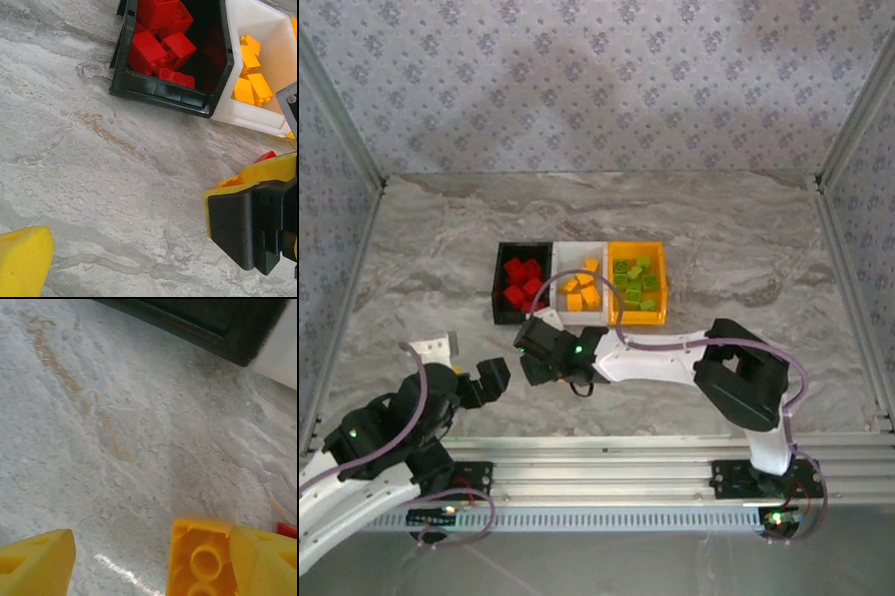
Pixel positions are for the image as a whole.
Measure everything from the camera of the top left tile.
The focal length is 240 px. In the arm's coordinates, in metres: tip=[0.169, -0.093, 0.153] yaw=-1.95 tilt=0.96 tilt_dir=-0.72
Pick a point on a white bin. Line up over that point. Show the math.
White bin: at (279, 34)
Spot straight below the gripper: (104, 252)
Offset right in the picture ≈ 0.211 m
Offset up in the picture ≈ 0.300 m
Picture right, in the arm's axes = (cos(yaw), sin(yaw)) = (cos(-1.95), sin(-1.95)) = (-0.370, -0.929)
Picture up, in the arm's axes = (-sin(yaw), cos(yaw)) = (0.929, -0.370)
Move = offset right × picture right + offset up × picture up = 0.211 × (-0.370, -0.929) + 0.300 × (0.929, -0.370) = (0.201, -0.307) m
New position = tip + move = (0.169, -0.093) + (0.201, -0.307) = (0.370, -0.400) m
Length of the move = √(0.201² + (-0.307)²) = 0.367 m
Lined up already (within 0.02 m)? 0.367 ≥ 0.02, so no
